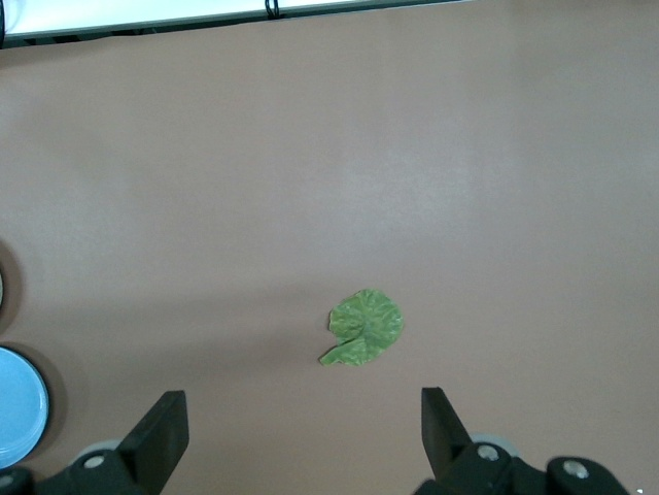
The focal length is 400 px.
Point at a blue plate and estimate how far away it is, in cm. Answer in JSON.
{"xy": [24, 394], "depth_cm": 62.4}
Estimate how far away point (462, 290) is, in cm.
62.3
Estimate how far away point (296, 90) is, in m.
0.618
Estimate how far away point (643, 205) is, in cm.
61.6
